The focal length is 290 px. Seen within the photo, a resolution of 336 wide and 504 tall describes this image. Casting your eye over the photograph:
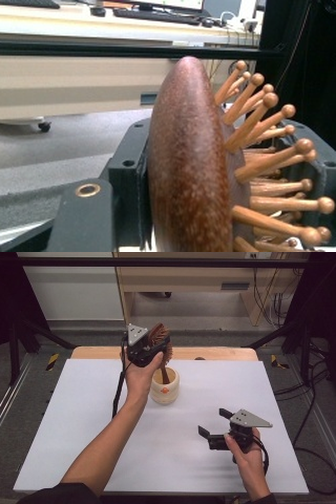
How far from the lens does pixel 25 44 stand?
84.3 cm

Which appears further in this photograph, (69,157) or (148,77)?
(69,157)

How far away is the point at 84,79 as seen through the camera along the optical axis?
1.29 metres

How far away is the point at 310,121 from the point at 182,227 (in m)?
1.53

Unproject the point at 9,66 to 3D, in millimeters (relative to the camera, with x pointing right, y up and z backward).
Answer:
(-608, 229, -1152)

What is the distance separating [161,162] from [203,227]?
0.02 metres

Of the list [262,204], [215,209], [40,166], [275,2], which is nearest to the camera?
[215,209]

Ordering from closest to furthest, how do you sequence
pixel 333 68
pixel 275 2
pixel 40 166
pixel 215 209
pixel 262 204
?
pixel 215 209 < pixel 262 204 < pixel 275 2 < pixel 333 68 < pixel 40 166

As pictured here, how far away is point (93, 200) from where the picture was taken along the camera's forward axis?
71mm

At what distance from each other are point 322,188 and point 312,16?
1.30m

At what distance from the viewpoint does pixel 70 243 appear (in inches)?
2.28

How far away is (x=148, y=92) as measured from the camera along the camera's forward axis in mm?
1437

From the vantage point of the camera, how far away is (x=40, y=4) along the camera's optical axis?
1.28 m

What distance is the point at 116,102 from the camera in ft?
4.60

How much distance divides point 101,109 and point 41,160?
0.45m

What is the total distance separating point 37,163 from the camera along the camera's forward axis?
1.51 metres

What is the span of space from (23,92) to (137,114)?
39.21 inches

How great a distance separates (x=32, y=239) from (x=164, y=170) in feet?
0.11

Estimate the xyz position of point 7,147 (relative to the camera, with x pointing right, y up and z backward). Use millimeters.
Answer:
(-862, -118, -1610)

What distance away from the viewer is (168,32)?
1284mm

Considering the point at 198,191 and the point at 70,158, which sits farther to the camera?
the point at 70,158

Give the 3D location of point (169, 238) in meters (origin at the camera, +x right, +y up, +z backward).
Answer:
(0.000, -0.026, -0.067)

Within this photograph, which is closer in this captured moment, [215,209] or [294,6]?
[215,209]
